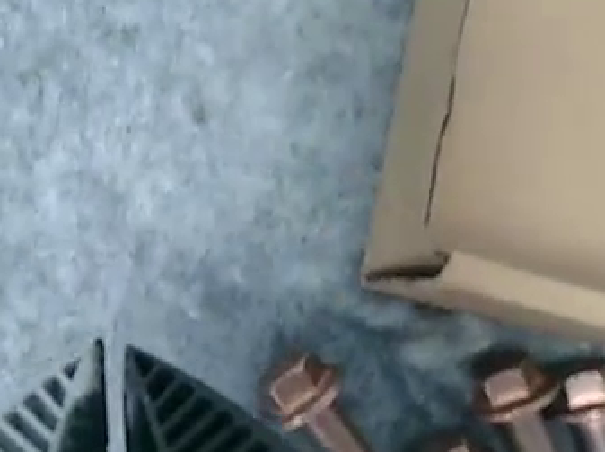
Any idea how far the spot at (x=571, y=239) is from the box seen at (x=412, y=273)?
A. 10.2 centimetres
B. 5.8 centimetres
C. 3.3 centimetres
B.
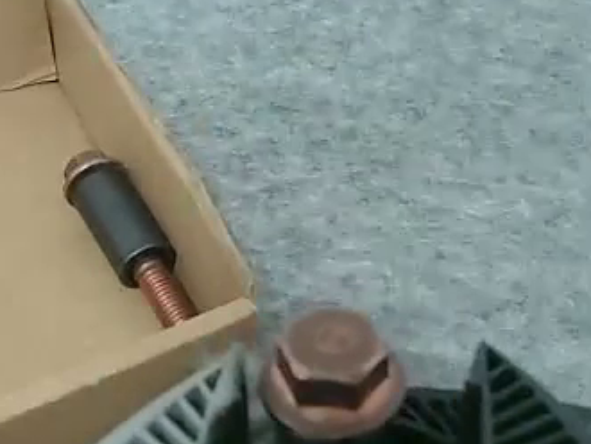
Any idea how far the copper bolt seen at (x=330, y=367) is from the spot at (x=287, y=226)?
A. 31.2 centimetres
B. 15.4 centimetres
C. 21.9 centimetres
B.
